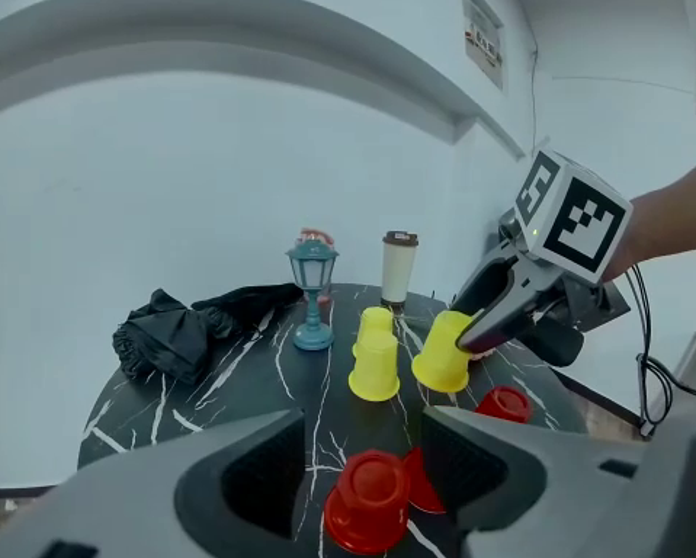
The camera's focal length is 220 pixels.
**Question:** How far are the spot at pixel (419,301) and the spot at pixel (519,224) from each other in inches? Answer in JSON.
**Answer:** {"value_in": 18.3}

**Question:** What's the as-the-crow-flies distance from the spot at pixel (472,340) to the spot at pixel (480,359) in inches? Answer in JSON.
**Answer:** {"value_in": 9.0}

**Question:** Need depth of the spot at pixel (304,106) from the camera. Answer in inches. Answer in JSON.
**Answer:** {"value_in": 21.9}

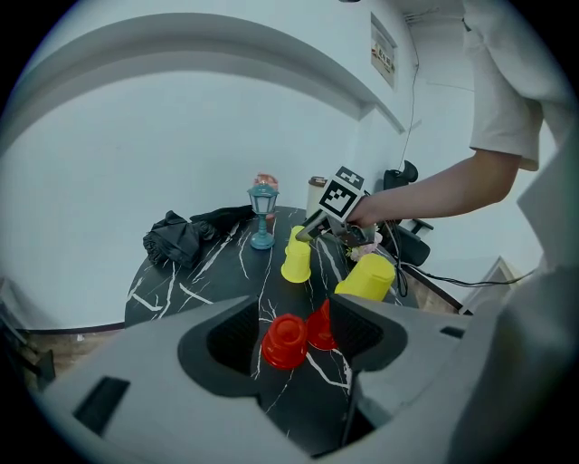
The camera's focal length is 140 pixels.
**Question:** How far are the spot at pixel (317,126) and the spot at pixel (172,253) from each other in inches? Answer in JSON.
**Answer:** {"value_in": 34.9}

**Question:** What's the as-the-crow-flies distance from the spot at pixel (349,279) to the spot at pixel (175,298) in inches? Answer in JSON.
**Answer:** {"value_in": 13.2}

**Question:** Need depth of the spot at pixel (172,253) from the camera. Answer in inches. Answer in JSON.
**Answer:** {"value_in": 10.5}

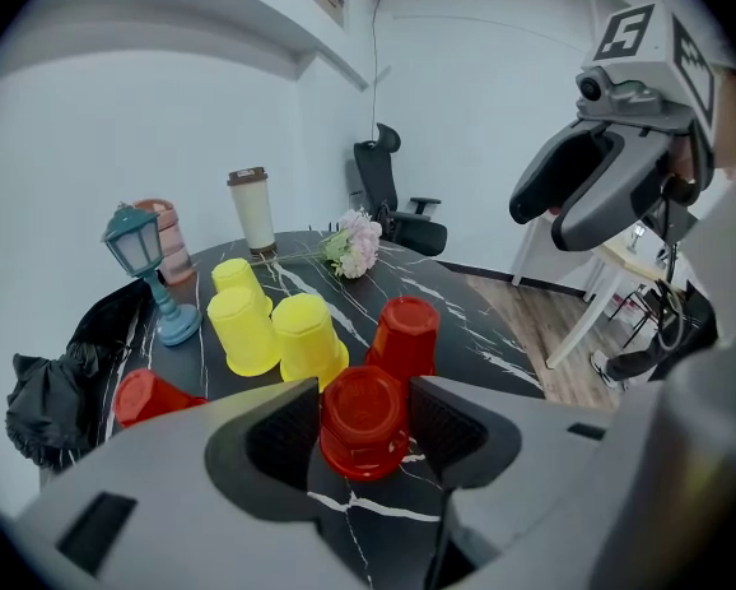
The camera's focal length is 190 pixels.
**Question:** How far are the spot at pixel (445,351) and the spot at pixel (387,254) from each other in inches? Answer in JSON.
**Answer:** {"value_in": 10.0}

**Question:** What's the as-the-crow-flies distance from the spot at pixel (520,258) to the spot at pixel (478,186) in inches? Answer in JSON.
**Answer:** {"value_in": 30.0}

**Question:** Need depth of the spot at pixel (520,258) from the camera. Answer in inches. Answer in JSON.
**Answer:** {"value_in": 57.4}

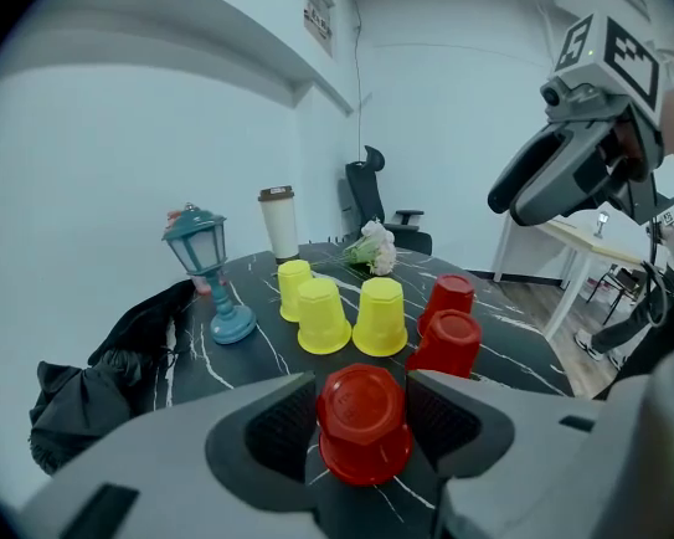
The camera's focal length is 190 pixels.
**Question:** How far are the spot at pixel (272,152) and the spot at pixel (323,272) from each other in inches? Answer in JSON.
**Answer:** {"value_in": 27.4}

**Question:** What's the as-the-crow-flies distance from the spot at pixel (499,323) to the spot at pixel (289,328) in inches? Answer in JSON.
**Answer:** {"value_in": 12.7}

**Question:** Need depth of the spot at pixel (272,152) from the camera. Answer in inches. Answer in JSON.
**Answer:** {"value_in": 30.3}

